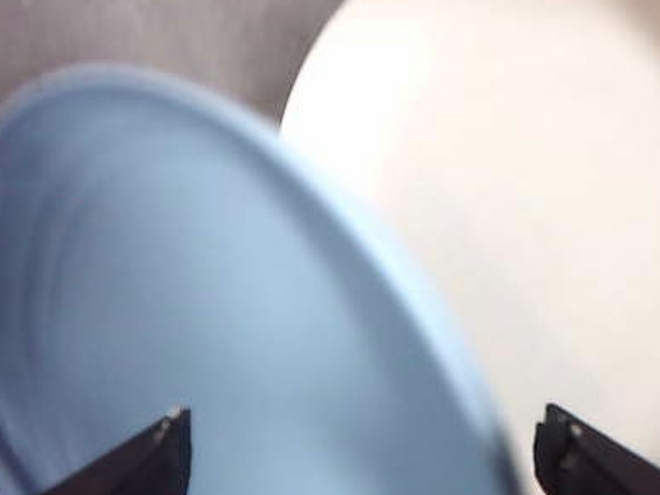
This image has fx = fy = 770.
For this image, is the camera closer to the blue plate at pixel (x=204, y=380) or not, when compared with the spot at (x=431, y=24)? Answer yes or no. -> Yes.
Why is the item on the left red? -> It isn't red; the item on the left is a light blue dish.
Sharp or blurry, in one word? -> Blurry
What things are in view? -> A light blue round dish, an off-white round dish, a greyish surface and two dark gripper tips are in view.
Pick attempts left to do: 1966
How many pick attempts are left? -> 1966 pick attempts
